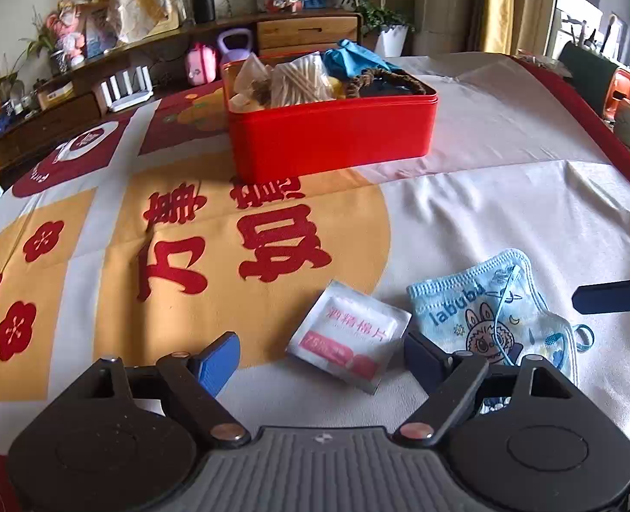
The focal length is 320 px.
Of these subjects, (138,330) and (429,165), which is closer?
(138,330)

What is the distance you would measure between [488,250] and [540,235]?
6.0cm

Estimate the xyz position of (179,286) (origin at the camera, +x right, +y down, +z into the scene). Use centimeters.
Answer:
(-8.2, 1.8, 18.1)

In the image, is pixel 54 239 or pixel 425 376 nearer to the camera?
pixel 425 376

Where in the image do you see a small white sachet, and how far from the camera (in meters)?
[347, 339], 0.151 meters

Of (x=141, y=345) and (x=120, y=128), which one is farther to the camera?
(x=120, y=128)

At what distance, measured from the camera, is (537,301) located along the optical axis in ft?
0.51

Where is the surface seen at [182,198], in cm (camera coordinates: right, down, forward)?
(-10.5, -4.6, 24.0)

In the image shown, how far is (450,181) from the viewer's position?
238 millimetres

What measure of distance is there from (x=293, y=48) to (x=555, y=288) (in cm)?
153.7

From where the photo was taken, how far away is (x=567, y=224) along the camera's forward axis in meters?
0.21

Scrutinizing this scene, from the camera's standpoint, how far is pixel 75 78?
43.20 inches

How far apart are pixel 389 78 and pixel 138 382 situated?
0.29 m

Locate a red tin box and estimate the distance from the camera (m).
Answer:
[330, 136], 0.236 m

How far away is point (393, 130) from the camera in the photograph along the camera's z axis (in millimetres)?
246

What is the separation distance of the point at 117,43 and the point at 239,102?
158.0 centimetres

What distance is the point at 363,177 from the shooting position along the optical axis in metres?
0.25

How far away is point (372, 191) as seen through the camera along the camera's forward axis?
9.04 inches

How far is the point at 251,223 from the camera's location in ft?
0.70
